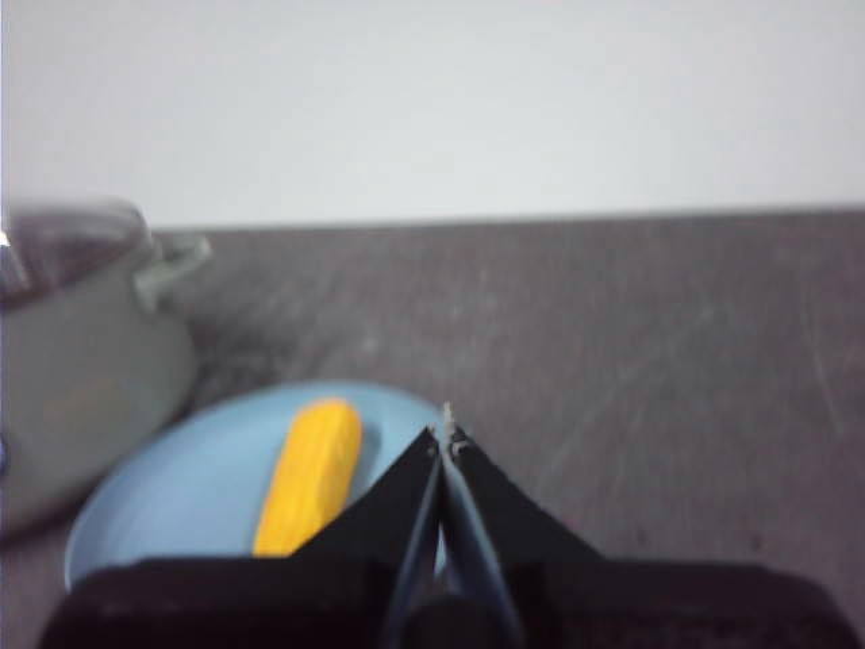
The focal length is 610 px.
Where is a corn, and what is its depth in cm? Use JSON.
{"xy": [311, 479], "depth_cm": 30.4}
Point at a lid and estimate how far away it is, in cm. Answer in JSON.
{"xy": [52, 244], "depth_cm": 43.9}
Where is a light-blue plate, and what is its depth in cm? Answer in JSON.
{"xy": [187, 496], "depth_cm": 34.8}
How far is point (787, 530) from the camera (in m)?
0.297
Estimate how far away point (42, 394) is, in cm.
30.5
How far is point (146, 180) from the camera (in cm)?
84.0
